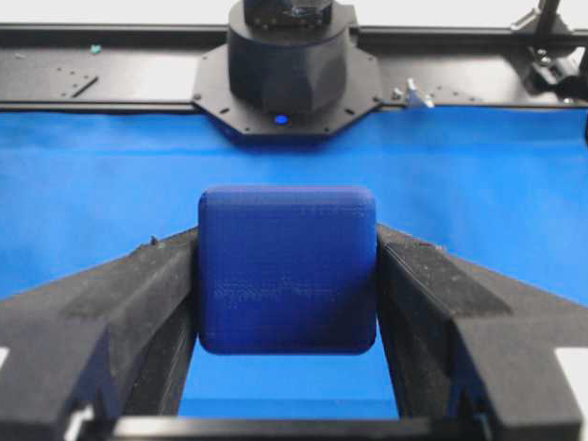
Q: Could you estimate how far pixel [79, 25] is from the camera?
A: Pixel [79, 25] sits about 30 inches away.
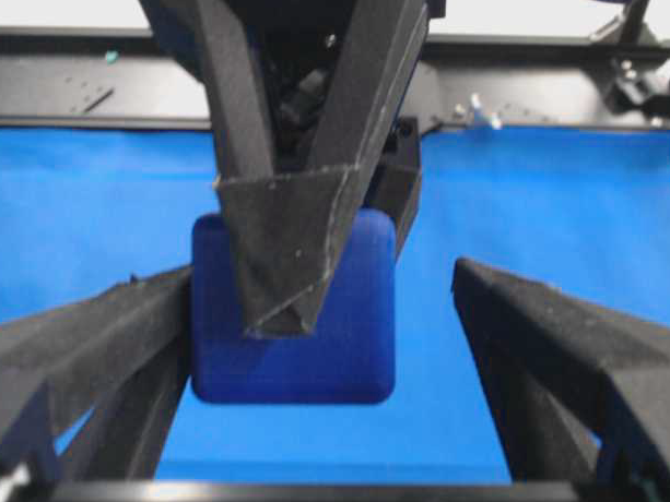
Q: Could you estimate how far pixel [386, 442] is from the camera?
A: Pixel [386, 442] sits about 17 inches away.
